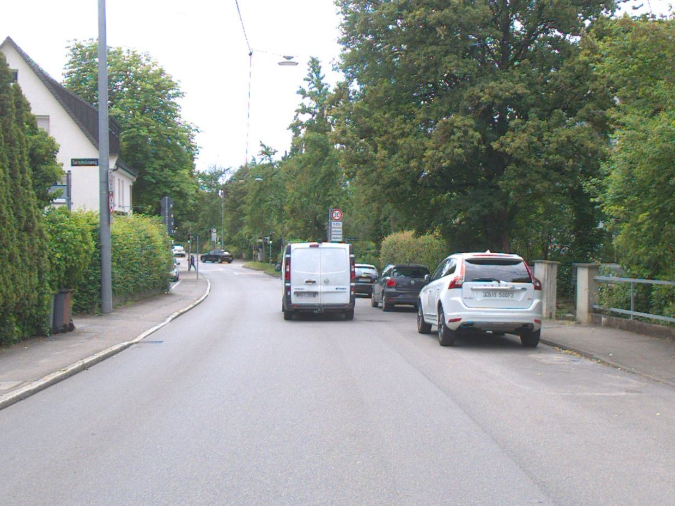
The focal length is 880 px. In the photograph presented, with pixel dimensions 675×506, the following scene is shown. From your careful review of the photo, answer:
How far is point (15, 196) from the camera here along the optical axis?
52.1ft

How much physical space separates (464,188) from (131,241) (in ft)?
37.7

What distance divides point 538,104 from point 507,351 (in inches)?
525

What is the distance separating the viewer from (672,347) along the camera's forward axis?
1444cm

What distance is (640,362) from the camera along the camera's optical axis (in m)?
13.0

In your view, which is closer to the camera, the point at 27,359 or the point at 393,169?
the point at 27,359

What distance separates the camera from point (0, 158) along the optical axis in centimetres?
1492

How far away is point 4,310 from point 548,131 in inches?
683

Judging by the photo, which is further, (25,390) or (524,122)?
(524,122)

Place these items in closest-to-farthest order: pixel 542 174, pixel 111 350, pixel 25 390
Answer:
1. pixel 25 390
2. pixel 111 350
3. pixel 542 174

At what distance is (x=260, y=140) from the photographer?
72.3 m

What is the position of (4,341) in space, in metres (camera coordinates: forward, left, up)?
(15.79, 5.96, -1.51)

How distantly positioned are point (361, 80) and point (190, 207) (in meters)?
32.1

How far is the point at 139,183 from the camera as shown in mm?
61487

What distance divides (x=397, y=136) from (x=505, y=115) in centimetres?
410

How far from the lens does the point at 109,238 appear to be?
2429 centimetres

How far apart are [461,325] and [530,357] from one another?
2459mm

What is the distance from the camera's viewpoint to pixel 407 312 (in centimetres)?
2639

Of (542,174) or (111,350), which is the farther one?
(542,174)

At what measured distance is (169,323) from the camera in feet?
75.1

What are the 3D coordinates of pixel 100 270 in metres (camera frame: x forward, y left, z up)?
(24.11, 6.48, -0.47)

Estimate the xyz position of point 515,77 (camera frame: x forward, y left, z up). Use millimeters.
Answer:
(26305, -5309, 5006)

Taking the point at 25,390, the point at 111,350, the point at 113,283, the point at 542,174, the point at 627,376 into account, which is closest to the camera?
the point at 25,390
